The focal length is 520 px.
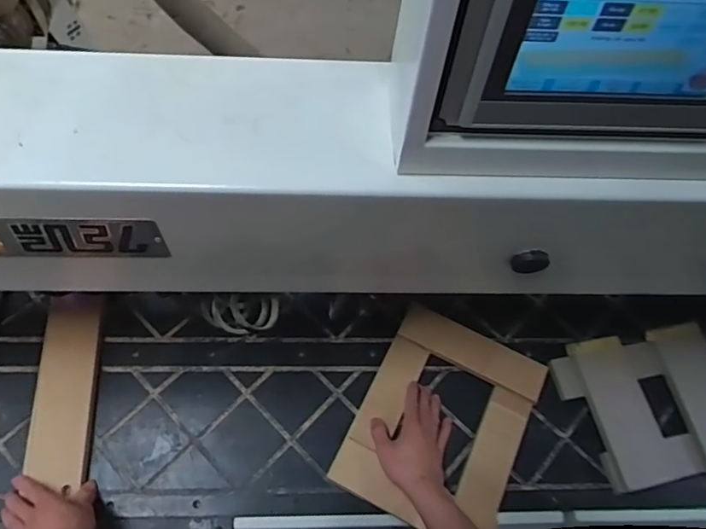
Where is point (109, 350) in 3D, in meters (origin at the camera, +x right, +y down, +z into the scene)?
(-0.384, 0.135, 0.820)

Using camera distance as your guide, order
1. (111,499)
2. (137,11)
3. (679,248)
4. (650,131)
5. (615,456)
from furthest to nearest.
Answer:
1. (137,11)
2. (615,456)
3. (111,499)
4. (679,248)
5. (650,131)

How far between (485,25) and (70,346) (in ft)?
2.490

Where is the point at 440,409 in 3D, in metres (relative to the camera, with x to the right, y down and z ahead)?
(0.136, 0.226, 0.817)

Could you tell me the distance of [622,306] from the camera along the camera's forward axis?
97.5 cm

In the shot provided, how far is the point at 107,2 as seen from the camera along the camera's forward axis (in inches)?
86.02

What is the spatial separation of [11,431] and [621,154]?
86.1 cm

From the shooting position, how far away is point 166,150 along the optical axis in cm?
43.7

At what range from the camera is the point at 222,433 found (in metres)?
0.785

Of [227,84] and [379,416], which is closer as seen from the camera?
[227,84]

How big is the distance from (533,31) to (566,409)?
68.6 cm

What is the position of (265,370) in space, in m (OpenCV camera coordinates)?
(-0.138, 0.168, 0.829)

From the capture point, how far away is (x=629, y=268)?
768 millimetres

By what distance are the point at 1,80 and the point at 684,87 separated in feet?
1.737

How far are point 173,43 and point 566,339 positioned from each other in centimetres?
187.8

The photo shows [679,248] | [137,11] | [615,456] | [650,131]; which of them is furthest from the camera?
[137,11]

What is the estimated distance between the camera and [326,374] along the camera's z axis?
2.762 feet

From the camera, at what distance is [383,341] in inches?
34.06

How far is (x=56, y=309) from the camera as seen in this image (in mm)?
828

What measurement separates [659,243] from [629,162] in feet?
0.885

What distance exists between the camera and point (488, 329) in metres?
0.906

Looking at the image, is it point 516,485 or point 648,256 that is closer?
point 648,256

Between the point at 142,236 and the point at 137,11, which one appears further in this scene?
the point at 137,11
